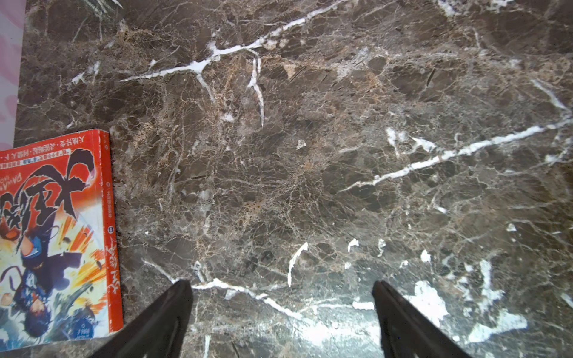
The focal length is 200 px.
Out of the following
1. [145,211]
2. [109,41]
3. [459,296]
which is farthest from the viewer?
[109,41]

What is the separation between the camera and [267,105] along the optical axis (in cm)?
20.8

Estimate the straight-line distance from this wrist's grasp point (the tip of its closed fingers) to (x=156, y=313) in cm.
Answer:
5.0

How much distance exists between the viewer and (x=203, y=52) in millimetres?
225

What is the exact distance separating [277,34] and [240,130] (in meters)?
0.103

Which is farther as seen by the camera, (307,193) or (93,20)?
(93,20)

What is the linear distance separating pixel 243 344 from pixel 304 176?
0.162m

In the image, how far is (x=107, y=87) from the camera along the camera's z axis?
241 millimetres

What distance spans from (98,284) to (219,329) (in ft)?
0.432

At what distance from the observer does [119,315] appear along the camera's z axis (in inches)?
8.19

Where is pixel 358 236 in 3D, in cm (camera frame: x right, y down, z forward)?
(7.2, 5.0, 18.5)

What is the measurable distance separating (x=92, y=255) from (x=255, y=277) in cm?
17.2

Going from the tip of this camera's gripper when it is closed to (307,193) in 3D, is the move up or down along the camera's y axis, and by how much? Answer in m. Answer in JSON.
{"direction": "up", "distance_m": 0.036}

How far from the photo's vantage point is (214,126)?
0.216 m

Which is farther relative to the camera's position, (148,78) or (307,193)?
(148,78)

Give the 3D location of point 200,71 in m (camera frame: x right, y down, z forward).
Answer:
(-0.088, -0.111, 0.224)

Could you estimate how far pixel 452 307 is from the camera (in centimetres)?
17.0

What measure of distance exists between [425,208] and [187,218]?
23.0cm

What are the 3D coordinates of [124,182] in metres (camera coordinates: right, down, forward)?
(-0.176, 0.004, 0.227)

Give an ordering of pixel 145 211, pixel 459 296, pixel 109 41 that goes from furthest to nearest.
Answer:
1. pixel 109 41
2. pixel 145 211
3. pixel 459 296

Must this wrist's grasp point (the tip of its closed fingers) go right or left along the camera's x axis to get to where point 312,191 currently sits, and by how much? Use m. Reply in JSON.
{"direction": "right", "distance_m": 0.031}

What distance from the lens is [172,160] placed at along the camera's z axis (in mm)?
220

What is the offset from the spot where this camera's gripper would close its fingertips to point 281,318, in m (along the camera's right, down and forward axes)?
(0.002, 0.073, 0.093)

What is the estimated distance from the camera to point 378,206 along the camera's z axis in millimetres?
184

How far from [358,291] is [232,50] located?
10.23 inches

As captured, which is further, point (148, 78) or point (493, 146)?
point (148, 78)

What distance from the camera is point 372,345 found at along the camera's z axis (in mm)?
176
